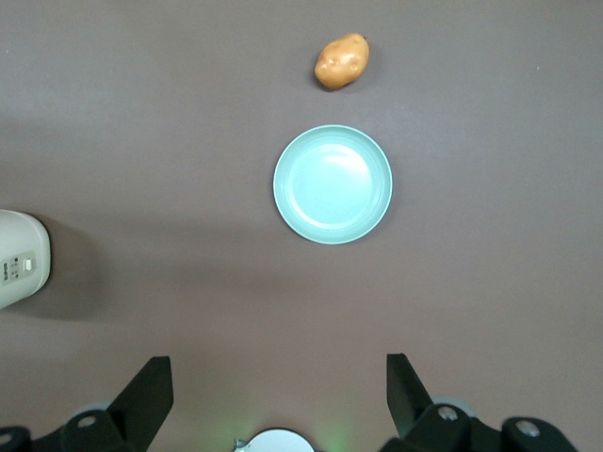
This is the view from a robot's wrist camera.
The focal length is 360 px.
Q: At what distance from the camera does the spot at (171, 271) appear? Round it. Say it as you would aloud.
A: sixty-six centimetres
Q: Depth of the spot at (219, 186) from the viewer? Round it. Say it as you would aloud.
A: sixty-four centimetres
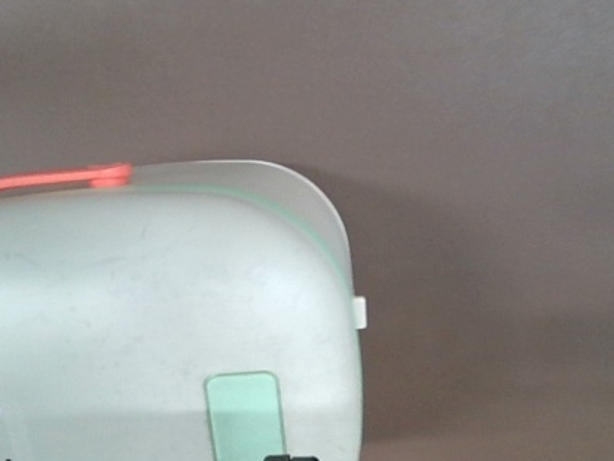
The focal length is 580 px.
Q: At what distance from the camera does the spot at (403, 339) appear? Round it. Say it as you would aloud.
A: thirty-eight centimetres
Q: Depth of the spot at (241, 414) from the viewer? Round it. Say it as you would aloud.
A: twenty centimetres
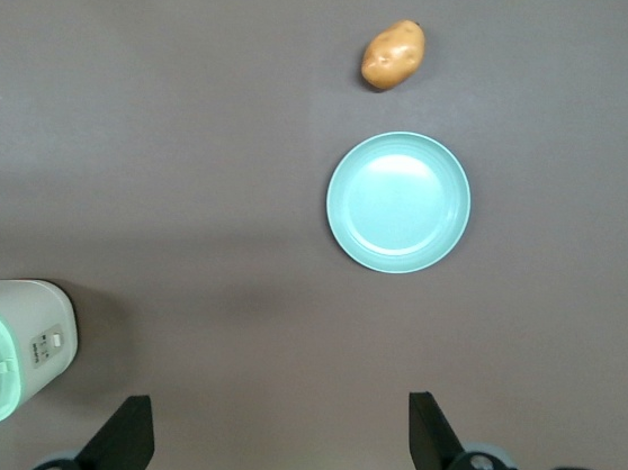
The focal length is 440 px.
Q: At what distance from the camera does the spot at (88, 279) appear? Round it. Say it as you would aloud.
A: sixty-seven centimetres
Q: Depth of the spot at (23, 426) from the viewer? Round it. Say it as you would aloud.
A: seventy-two centimetres
